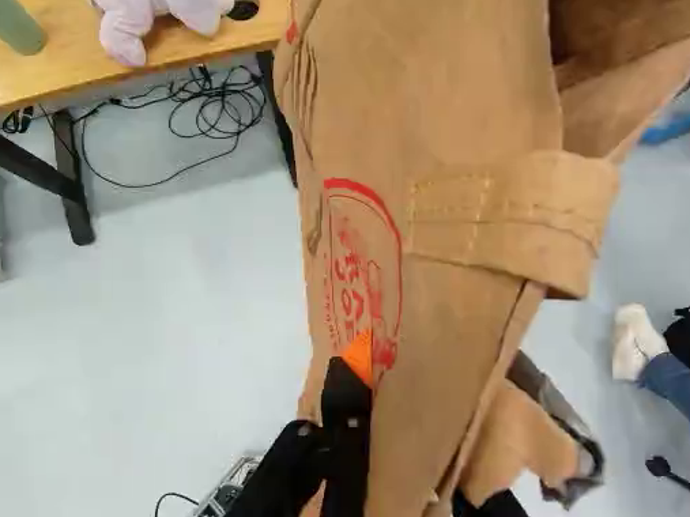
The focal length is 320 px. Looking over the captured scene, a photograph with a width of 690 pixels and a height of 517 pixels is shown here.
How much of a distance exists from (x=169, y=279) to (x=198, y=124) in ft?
2.284

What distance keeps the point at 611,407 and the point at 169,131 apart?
7.362 feet

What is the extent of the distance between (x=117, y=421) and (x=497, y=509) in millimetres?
1554

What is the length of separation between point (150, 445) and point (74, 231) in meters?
0.888

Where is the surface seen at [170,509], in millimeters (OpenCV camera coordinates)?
(-639, 920, 1146)

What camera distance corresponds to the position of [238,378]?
127.0 centimetres

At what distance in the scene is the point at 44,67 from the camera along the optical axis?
75.9cm

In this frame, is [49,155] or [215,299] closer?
[215,299]

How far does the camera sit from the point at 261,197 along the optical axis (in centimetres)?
146.5

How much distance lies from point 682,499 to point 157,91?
2888mm

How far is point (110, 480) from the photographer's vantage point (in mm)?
1177

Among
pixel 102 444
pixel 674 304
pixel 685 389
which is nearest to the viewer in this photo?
pixel 685 389

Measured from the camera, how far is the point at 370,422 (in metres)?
0.118

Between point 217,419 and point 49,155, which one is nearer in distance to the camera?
point 217,419

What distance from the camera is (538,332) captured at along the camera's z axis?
128.9cm

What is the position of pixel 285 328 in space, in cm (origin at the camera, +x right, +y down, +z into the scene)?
(-23.9, 28.7, 131.9)

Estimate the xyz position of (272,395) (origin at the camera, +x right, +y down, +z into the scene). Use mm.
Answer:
(-280, 537, 1251)

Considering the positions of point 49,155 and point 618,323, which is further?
point 49,155

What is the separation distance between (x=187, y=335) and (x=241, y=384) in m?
0.290

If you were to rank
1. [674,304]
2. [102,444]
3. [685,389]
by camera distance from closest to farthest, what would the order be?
[685,389] → [102,444] → [674,304]

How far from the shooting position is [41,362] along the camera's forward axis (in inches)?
50.75

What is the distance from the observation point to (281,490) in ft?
0.322

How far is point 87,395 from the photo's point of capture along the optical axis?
1.258 m
